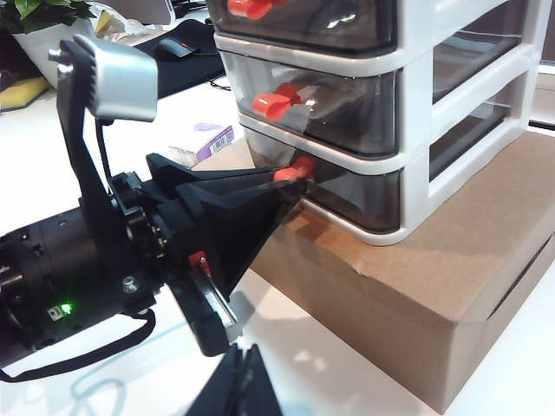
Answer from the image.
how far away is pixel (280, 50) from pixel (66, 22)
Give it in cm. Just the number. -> 79.3
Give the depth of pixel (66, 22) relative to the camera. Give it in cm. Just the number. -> 79.3
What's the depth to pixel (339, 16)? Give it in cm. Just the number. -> 16.9
